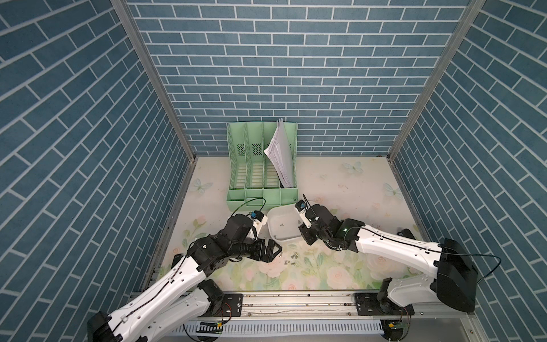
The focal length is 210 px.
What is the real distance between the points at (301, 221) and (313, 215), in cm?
35.9
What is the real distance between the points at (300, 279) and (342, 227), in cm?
34.9
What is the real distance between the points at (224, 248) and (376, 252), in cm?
39.0
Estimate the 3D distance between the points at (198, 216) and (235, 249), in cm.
47.7
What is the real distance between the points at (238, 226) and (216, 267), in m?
0.110
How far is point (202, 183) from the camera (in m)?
1.103
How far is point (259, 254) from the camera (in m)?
0.630
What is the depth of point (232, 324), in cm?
71.8
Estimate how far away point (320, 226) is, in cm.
62.0
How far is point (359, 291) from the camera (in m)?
0.775
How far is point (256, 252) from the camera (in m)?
0.639
